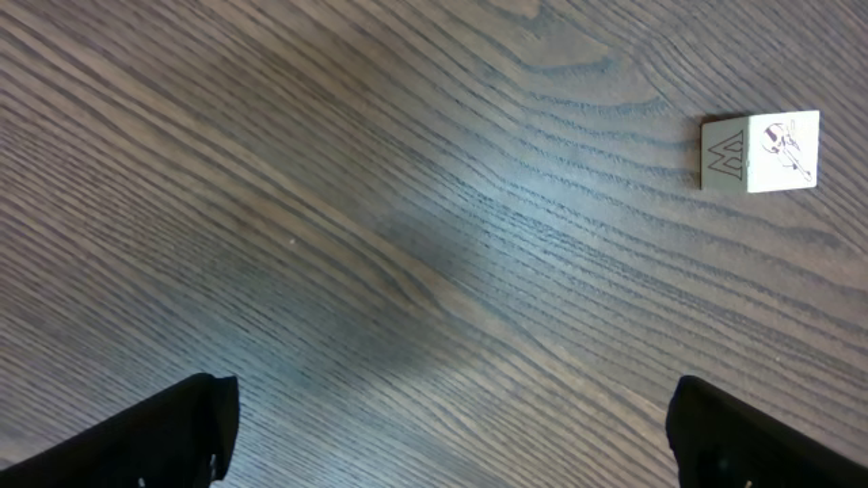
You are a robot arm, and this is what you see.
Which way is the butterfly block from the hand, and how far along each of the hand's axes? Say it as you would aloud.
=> Right: five inches, up: one inch, forward: four inches
